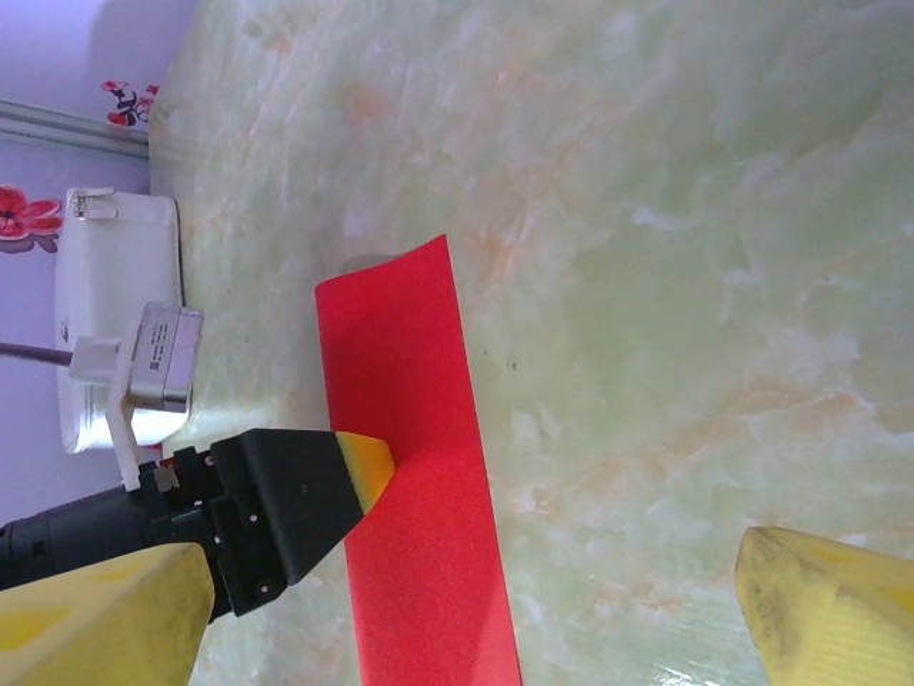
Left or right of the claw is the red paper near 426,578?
left
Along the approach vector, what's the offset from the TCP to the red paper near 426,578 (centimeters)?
11.8
